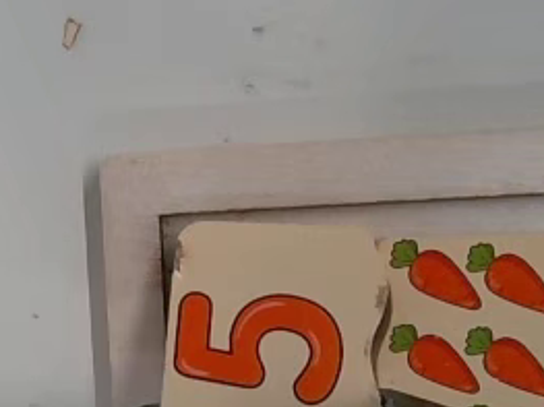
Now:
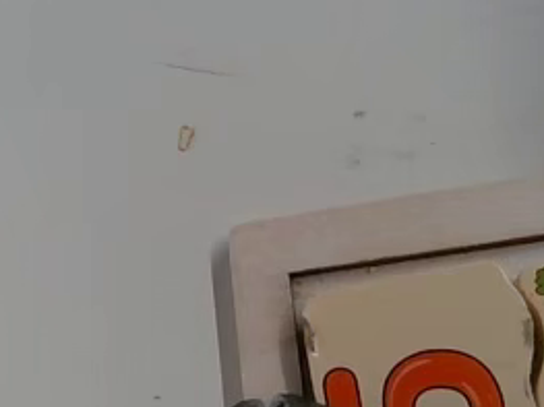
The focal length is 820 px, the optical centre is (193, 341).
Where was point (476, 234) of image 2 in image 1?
[345, 193]
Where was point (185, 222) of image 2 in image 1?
[57, 144]
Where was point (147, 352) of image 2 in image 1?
[16, 280]
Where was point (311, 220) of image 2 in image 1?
[186, 158]
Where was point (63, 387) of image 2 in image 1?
out of view
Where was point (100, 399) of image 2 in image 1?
out of view
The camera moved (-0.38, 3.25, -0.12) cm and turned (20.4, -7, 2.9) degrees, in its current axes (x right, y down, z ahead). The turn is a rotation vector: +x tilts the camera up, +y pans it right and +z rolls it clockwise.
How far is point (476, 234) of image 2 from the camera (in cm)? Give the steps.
Match in image 1: (345, 193)
Lens distortion: small
Without the rotation = (345, 193) rotated by (-20.4, 7, -2.9) degrees = (452, 478)
Shift in y = 478 − 234 = 244 px
Pixels from centre = 478 − 341 = 137 px
Depth = (focal length × move down − pixels from centre × move ahead) ÷ shift = (820 × 3.25 − 137 × (-0.12)) ÷ 244 = (2665 − (-16.44)) ÷ 244 = 2681.44 ÷ 244 = 11.0 cm
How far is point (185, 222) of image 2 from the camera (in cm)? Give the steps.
Match in image 1: (57, 144)
Lens distortion: small
Without the rotation = (57, 144) rotated by (-20.4, 7, -2.9) degrees = (159, 445)
Shift in y = 445 − 222 = 223 px
Pixels from centre = 445 − 341 = 104 px
Depth = (focal length × move down − pixels from centre × move ahead) ÷ shift = (820 × 3.25 − 104 × (-0.12)) ÷ 223 = (2665 − (-12.48)) ÷ 223 = 2677.48 ÷ 223 = 12.0 cm
